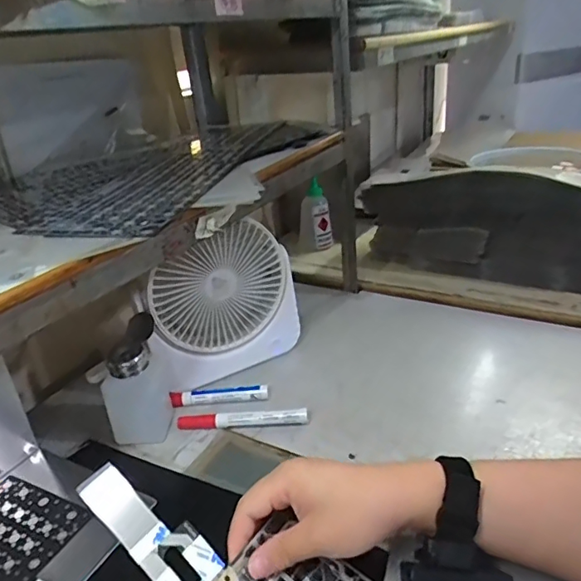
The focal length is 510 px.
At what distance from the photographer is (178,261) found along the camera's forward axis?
21.65 inches

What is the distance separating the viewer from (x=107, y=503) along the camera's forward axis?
0.358 m

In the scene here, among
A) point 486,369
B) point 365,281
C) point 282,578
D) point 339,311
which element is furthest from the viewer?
point 365,281

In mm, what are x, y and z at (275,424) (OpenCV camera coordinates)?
(-15, 143, 542)

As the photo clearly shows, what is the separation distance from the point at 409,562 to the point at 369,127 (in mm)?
1256

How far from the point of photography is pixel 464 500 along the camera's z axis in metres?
0.349

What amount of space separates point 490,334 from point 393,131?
1.032m

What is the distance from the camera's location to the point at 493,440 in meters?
0.516

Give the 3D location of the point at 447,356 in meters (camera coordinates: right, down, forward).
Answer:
(0.194, 0.081, 0.628)

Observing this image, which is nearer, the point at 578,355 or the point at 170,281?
the point at 170,281

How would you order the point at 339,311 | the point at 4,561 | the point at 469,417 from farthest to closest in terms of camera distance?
the point at 339,311
the point at 469,417
the point at 4,561

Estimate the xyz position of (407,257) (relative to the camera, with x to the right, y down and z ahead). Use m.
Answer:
(0.199, -0.056, 0.871)

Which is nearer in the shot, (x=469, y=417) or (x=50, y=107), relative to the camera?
(x=469, y=417)

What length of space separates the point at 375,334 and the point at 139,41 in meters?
0.524

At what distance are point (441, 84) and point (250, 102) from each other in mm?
915

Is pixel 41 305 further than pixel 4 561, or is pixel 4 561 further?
pixel 4 561

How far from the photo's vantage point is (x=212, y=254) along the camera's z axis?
565mm

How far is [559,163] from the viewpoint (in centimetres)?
122.1

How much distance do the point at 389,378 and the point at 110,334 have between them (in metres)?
0.404

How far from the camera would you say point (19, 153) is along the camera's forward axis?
59.3cm

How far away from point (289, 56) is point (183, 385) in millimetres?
513

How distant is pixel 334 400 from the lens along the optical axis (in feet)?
1.908

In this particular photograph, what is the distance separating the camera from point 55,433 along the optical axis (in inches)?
22.20
